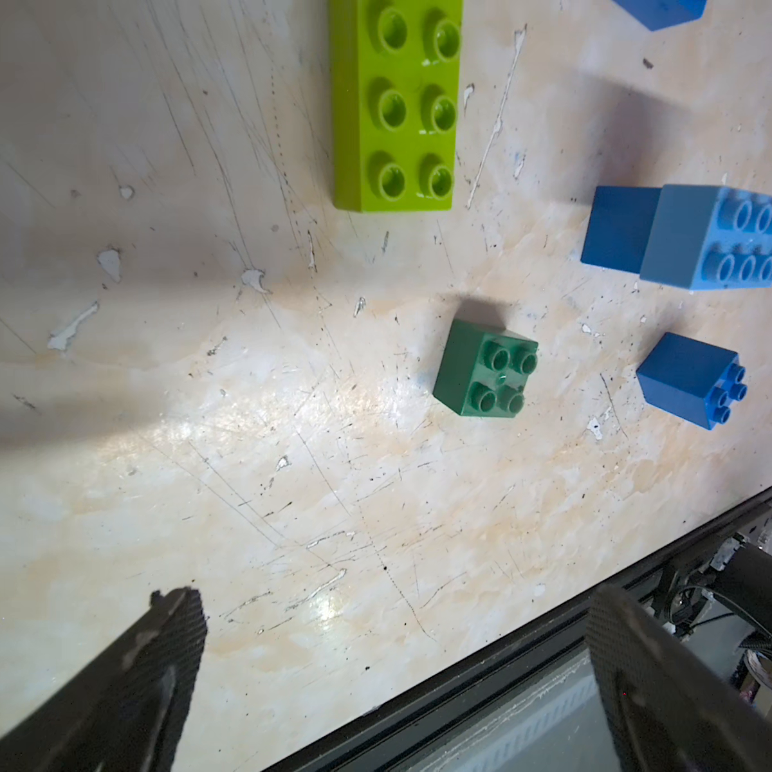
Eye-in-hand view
Do you know how wide the dark green square at pixel (x=486, y=367) is? Reply in plain English.
I'd put it at 0.037 metres.
Find the real distance, not the image one, between the dark green square at pixel (x=486, y=367) and the blue square at pixel (x=690, y=377). Reply in plain English.
Close to 0.150 metres.
Looking at this photo, what's the depth of the dark green square at pixel (x=486, y=367)? Reply in plain English.
That's 0.162 metres.
